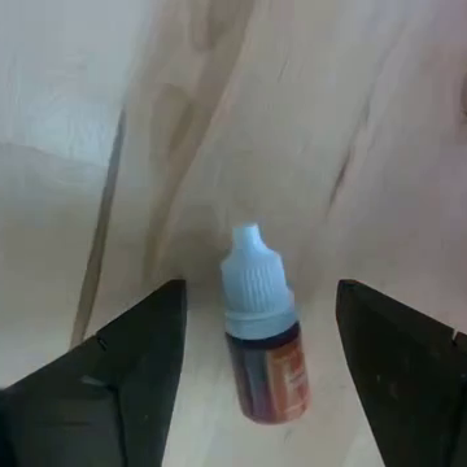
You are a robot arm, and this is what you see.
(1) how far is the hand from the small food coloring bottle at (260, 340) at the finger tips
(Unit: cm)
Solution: 1.6 centimetres
